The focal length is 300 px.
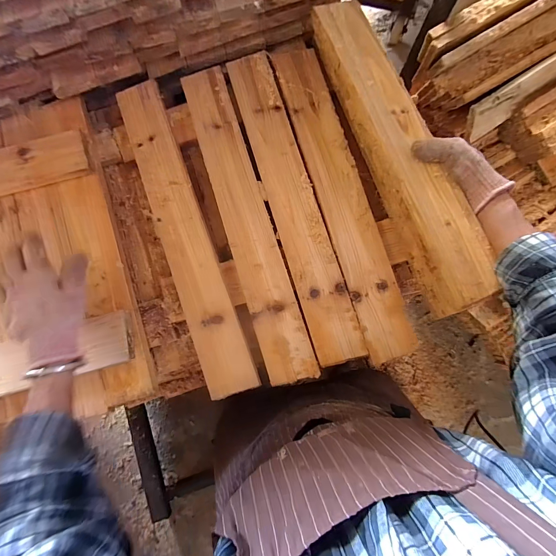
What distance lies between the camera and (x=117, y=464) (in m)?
1.180

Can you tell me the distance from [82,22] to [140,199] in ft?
0.812

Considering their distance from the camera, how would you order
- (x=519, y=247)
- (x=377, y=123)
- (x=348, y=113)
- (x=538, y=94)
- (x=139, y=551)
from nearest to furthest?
1. (x=519, y=247)
2. (x=377, y=123)
3. (x=348, y=113)
4. (x=538, y=94)
5. (x=139, y=551)

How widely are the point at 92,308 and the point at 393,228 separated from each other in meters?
0.478

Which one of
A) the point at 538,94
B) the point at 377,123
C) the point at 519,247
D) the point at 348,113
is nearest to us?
the point at 519,247

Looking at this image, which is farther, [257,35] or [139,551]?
[139,551]

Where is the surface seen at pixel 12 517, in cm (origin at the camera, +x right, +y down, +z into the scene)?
(-22.9, 20.6, 26.0)

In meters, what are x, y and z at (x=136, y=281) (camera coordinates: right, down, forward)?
(-0.234, 0.005, 0.499)

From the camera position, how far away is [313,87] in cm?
50.6

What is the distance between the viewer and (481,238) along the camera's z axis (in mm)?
399

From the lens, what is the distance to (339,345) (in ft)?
1.422

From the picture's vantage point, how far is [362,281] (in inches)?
17.56

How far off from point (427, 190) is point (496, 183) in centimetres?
8.0

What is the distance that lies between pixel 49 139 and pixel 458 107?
0.837 meters

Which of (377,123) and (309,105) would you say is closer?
(377,123)

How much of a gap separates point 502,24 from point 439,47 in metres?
0.144

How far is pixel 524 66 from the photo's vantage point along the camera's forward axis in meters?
0.682

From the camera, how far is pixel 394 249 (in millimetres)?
478

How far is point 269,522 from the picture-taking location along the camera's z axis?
0.790 ft

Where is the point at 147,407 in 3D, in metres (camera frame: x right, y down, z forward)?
(-0.526, 0.524, 1.219)

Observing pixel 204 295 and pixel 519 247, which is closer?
pixel 519 247

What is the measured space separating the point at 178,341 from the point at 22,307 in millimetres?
204

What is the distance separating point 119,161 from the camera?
53.0 cm
